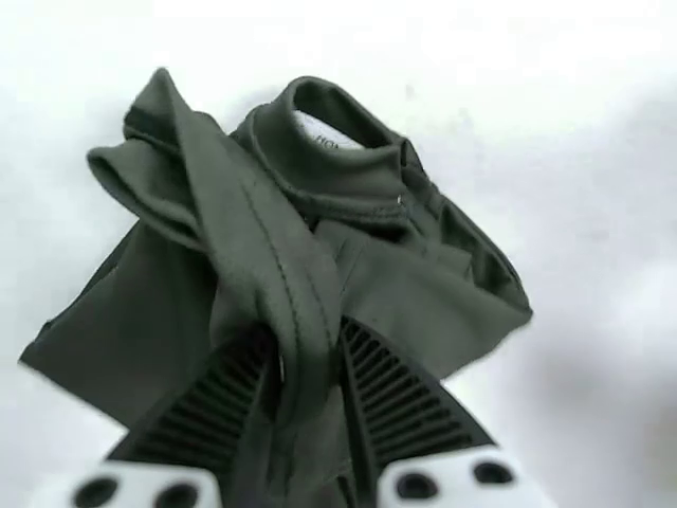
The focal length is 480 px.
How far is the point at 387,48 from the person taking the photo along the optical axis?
0.574 ft

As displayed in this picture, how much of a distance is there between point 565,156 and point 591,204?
22mm

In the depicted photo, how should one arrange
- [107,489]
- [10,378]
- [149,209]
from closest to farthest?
[107,489] → [149,209] → [10,378]

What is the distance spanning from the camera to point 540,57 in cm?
17.3

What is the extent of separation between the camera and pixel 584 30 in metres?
0.170

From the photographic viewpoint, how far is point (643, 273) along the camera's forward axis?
0.192 metres

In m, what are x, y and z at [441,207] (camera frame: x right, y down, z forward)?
(0.039, -0.018, 0.180)

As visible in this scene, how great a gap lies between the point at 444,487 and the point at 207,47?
167mm

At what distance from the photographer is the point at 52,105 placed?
0.608 ft

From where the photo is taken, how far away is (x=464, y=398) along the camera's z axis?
21.1 cm

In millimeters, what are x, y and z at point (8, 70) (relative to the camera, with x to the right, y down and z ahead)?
(-126, -71, 183)

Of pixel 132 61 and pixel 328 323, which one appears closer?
pixel 328 323

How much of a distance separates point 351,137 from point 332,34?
37mm

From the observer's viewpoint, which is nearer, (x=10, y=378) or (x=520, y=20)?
(x=520, y=20)

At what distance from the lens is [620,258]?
191mm

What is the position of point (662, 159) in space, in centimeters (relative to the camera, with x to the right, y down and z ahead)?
(12.2, -3.6, 18.0)

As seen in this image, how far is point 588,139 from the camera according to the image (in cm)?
18.0

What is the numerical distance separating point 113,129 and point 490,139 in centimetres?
14.5

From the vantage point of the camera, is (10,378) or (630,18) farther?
(10,378)

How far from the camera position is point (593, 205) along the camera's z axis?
0.611 feet

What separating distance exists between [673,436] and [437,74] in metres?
0.188

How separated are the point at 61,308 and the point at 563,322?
0.698 ft

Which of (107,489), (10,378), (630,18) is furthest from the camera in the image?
(10,378)
